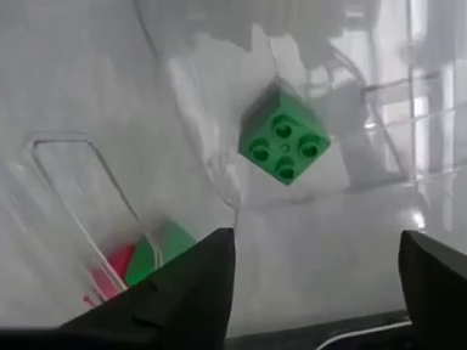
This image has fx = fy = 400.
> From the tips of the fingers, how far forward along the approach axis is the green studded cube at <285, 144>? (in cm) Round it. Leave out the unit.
9
